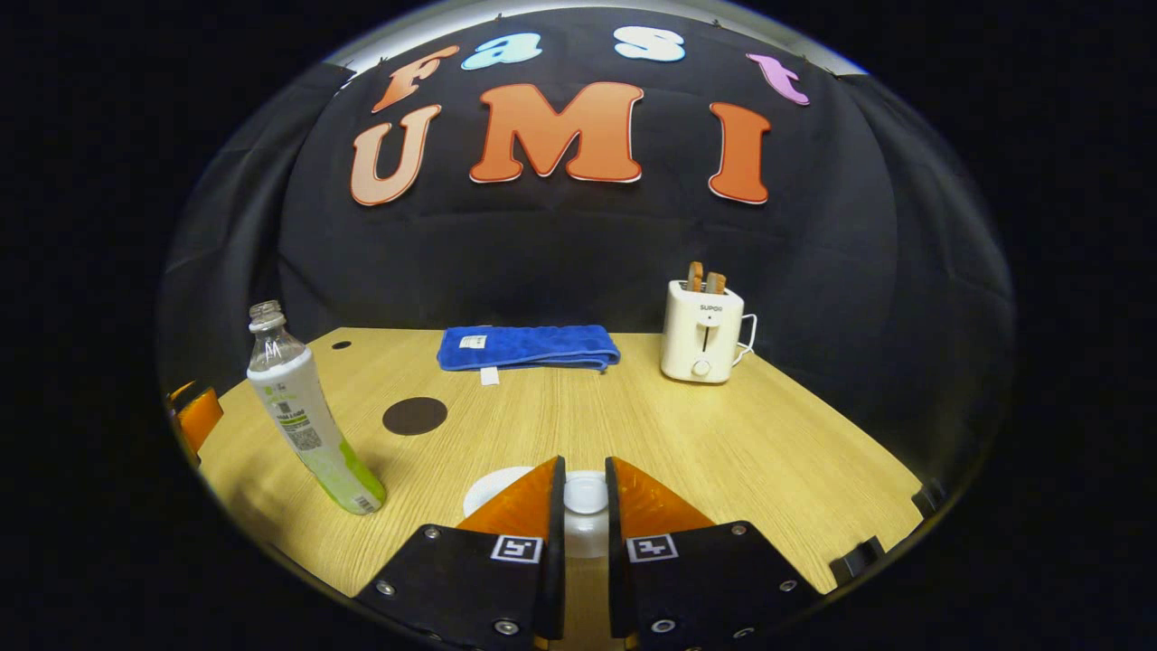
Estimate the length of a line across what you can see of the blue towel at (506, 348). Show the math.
Physical span ≈ 34.3 cm
Edges: (440, 348), (616, 348)
Span in the image = 616 - 440 = 176 px
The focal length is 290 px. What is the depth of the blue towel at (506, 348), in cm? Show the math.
Depth = focal length · physical span / span in the image = 290 · 34.3 / 176 = 56.5 cm
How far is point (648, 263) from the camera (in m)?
0.625
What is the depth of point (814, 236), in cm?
55.4
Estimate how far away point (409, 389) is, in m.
0.391
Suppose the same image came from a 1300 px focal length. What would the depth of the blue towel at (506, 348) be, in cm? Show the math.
Depth = focal length · physical span / span in the image = 1300 · 34.3 / 176 = 253.4 cm
